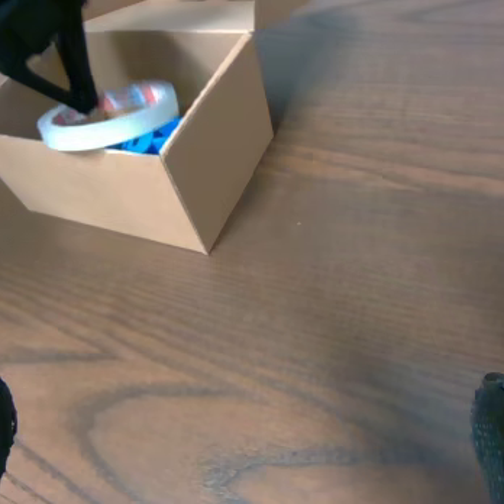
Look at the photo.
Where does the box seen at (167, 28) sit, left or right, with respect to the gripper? left
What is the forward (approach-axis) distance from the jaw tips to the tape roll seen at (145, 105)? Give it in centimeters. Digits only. 25.0
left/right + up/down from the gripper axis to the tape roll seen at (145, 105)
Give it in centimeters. 6.4 left, 2.4 up
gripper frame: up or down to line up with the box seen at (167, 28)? up
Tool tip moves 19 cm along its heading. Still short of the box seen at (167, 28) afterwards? yes
